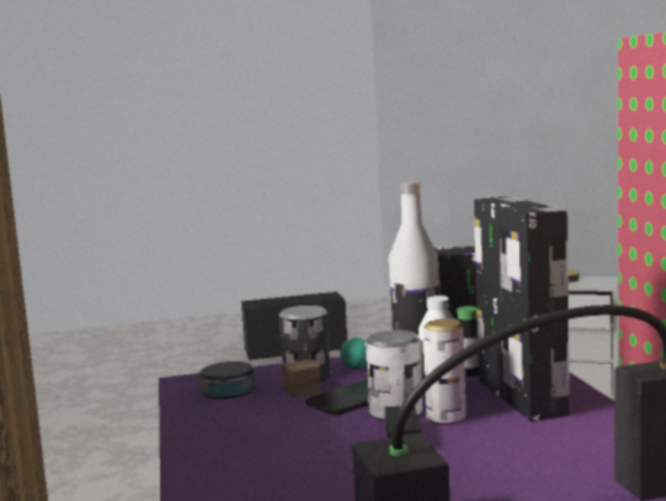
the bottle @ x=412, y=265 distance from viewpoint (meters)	1.36
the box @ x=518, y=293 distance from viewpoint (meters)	1.18
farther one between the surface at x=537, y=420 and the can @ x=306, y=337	can @ x=306, y=337
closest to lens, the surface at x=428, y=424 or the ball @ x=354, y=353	surface at x=428, y=424
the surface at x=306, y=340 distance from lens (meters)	1.38
